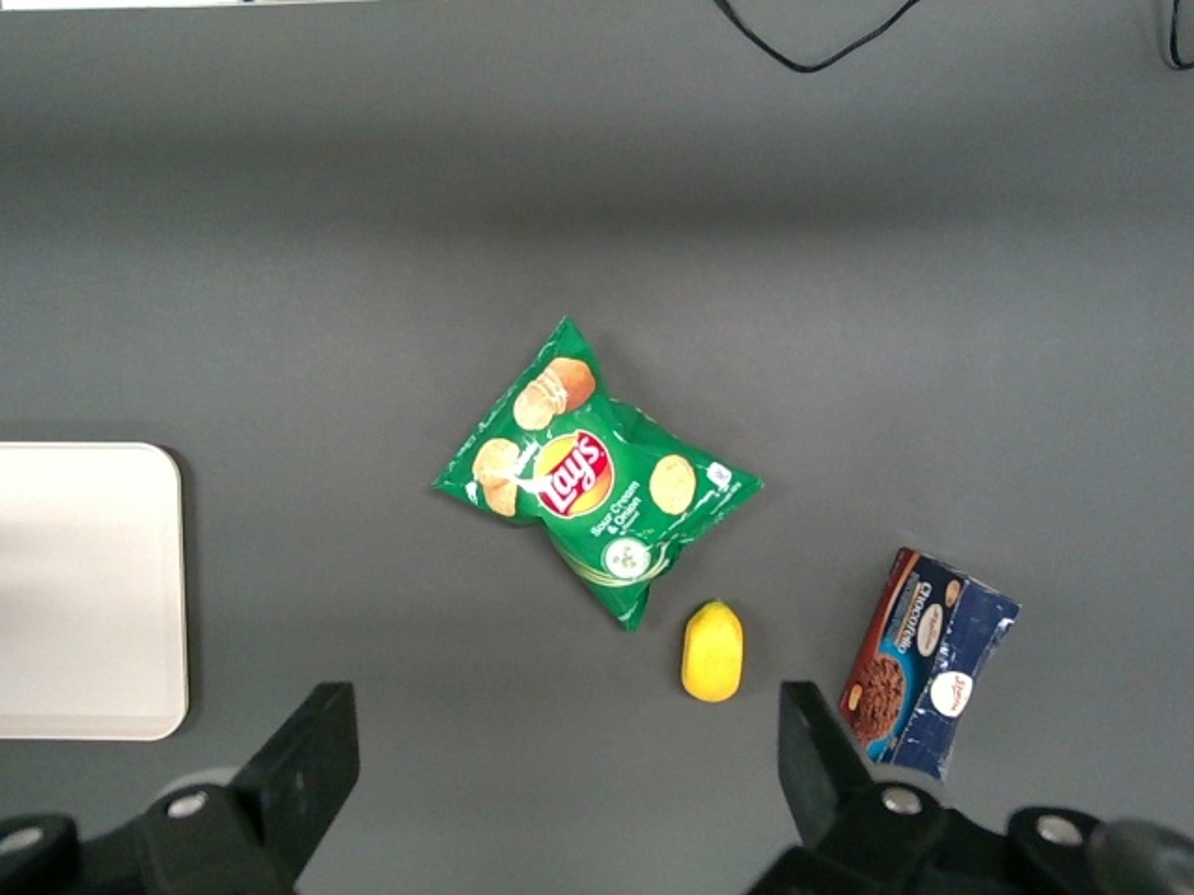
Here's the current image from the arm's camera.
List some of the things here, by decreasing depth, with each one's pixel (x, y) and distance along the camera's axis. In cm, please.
1. yellow plastic capsule: [711, 664], 57.5 cm
2. green chip bag: [618, 496], 54.8 cm

